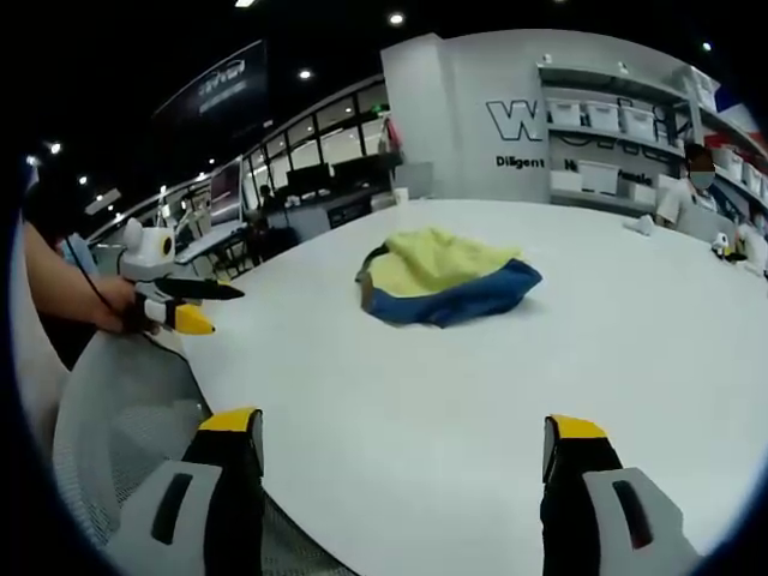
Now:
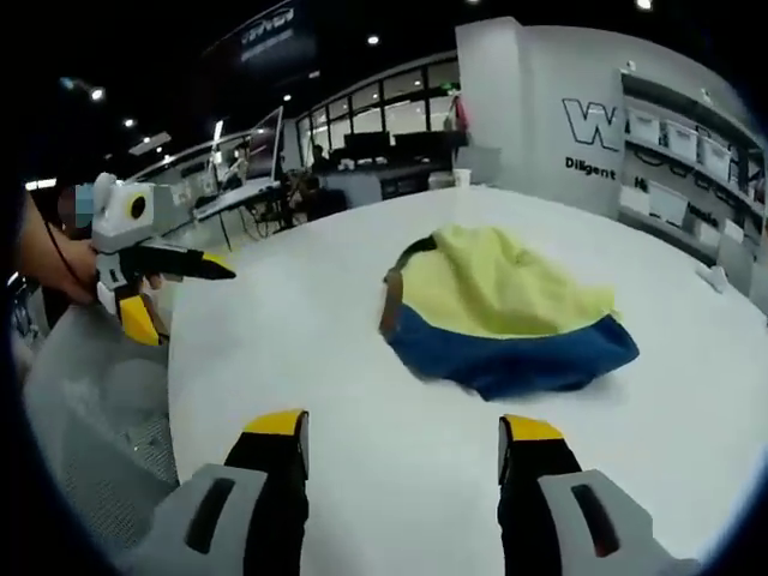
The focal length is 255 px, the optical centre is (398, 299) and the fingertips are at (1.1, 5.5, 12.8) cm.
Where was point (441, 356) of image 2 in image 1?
[406, 311]
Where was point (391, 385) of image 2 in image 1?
[374, 337]
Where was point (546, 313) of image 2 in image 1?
[470, 269]
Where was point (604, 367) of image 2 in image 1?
[519, 293]
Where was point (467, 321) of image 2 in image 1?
[419, 288]
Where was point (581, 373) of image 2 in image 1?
[499, 298]
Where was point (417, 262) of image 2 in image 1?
[377, 262]
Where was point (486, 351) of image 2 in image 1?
[435, 298]
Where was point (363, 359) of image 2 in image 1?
[350, 328]
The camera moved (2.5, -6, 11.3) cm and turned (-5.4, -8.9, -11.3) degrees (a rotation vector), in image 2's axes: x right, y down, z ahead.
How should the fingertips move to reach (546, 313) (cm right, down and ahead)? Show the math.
Match in image 1: (470, 269)
Lens distortion: too large to triangulate
Estimated depth ≈ 20.2 cm
Right of the camera ≈ 13.4 cm
Down from the camera ≈ 1.3 cm
Offset = (right, down, depth) − fingertips = (13.4, 1.3, 20.2) − (1.1, 5.5, 12.8) = (12.3, -4.2, 7.4) cm
Would the fingertips close on that exact spot? no
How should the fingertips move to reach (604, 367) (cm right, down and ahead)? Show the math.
Match in image 1: (519, 293)
Lens distortion: too large to triangulate
Estimated depth ≈ 15.6 cm
Right of the camera ≈ 17.3 cm
Down from the camera ≈ 5.7 cm
Offset = (right, down, depth) − fingertips = (17.3, 5.7, 15.6) − (1.1, 5.5, 12.8) = (16.2, 0.2, 2.8) cm
Would the fingertips close on that exact spot? no
